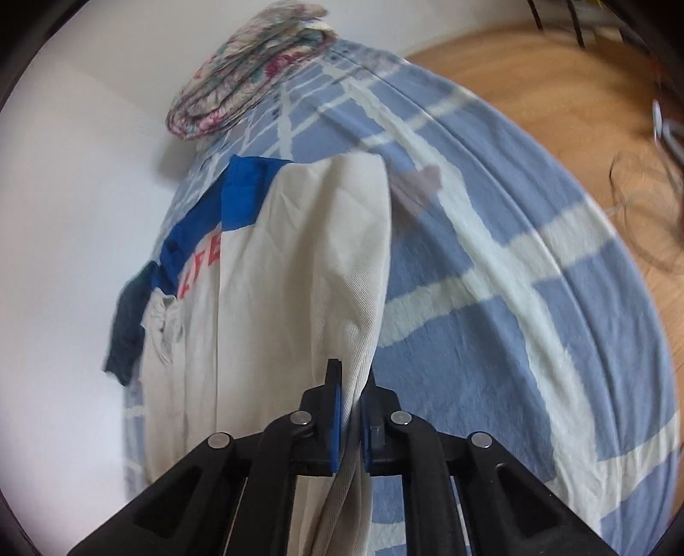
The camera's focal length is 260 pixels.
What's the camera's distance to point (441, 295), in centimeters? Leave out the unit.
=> 15.7
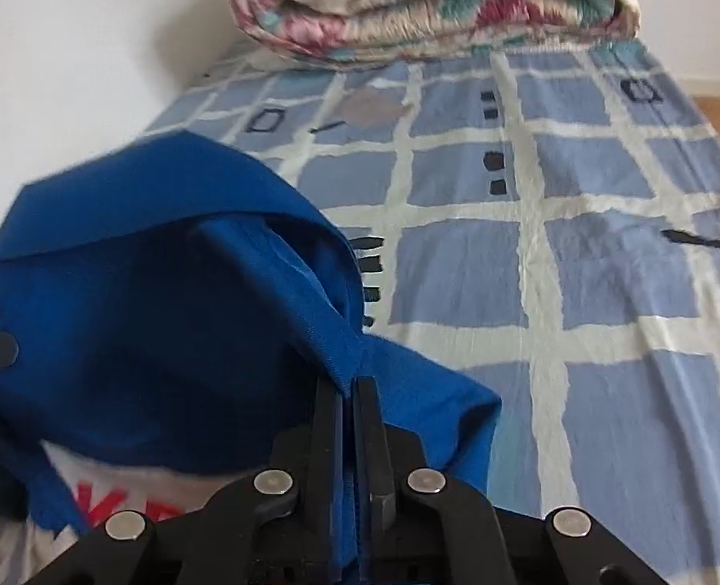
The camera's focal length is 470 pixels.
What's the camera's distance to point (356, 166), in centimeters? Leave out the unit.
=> 58.1
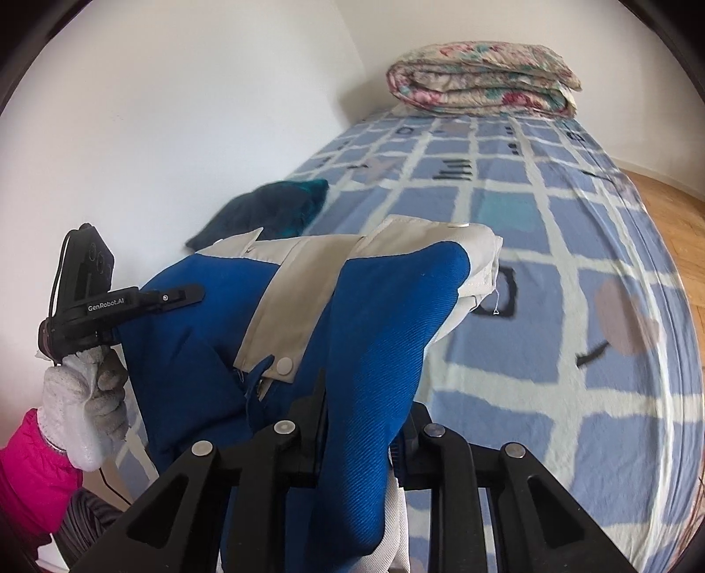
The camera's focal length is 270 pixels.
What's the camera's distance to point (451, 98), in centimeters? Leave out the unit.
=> 75.5
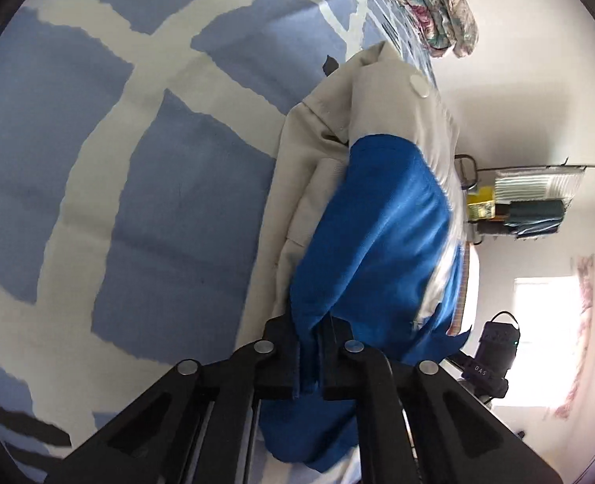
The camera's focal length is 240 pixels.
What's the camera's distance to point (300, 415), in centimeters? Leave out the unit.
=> 11.2
